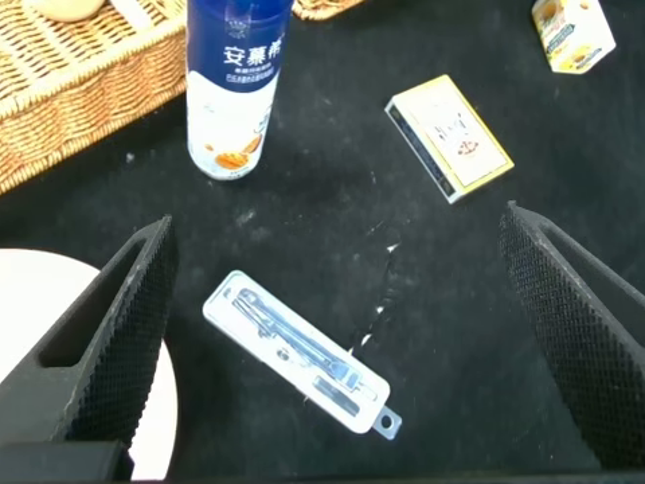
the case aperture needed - 4cm
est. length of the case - 13cm
